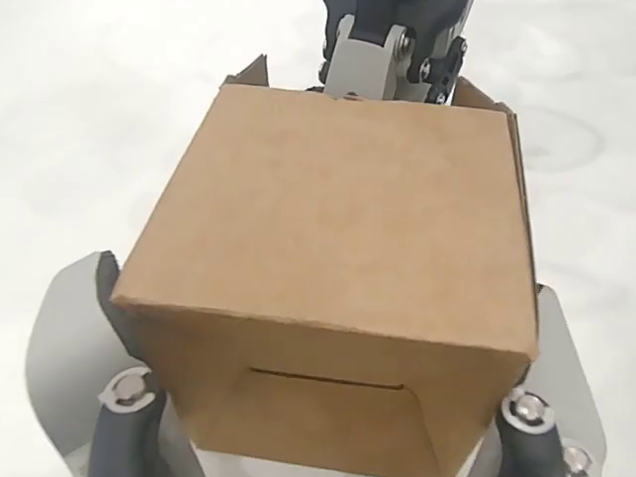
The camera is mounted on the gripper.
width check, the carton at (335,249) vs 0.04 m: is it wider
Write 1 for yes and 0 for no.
1
